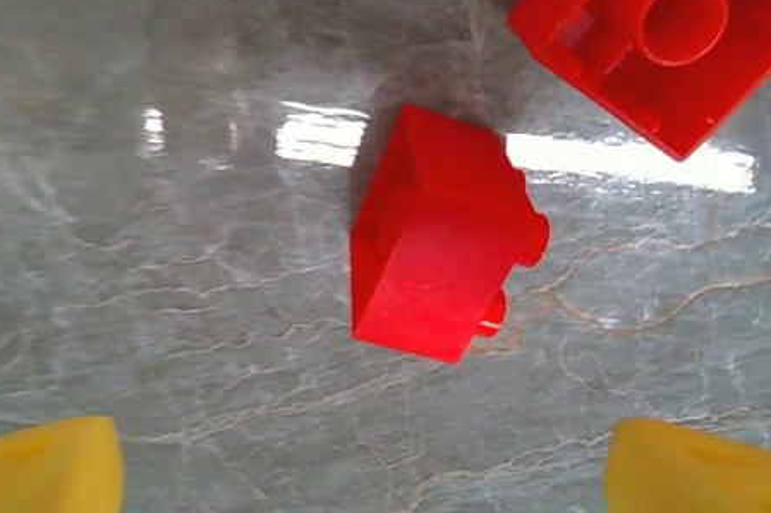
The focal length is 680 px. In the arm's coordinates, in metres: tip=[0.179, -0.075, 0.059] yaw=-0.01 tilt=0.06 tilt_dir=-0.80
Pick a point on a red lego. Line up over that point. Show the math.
Red lego: at (447, 218)
Where the gripper would land: (355, 343)
Offset right in the picture ~ 0.014 m
Offset up in the picture ~ 0.024 m
Picture right, in the arm's axes = (cos(yaw), sin(yaw)) = (cos(-0.01), sin(-0.01)) = (1.000, -0.010)
Picture up, in the arm's axes = (-sin(yaw), cos(yaw)) = (0.010, 1.000)
Move = offset right * picture right + offset up * picture up = 0.014 * (1.000, -0.010) + 0.024 * (0.010, 1.000) = (0.014, 0.024) m
New position = tip + move = (0.179, -0.075) + (0.014, 0.024) = (0.193, -0.051) m
Length of the move = sqrt(0.014**2 + 0.024**2) = 0.028 m
Lined up before the move (within 0.02 m)? 0.028 >= 0.02, so no
